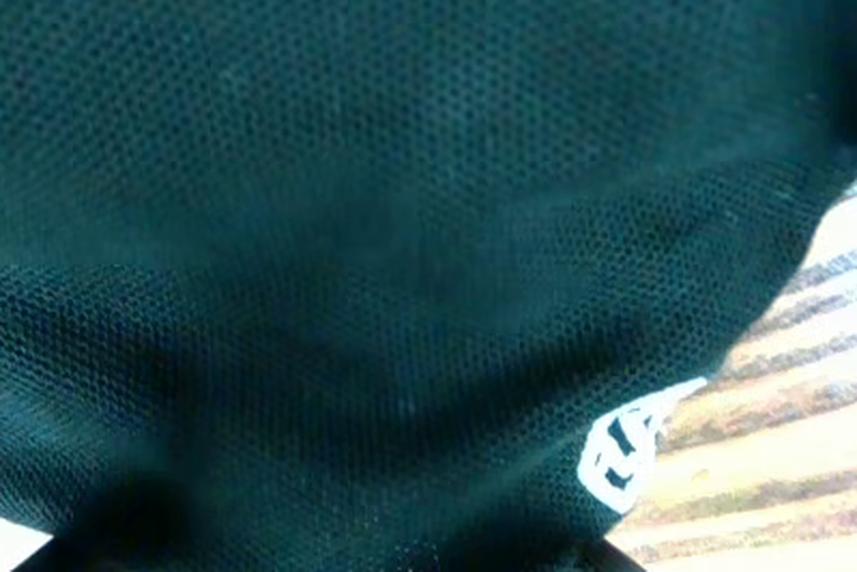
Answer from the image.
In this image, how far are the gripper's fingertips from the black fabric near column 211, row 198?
2.0 inches
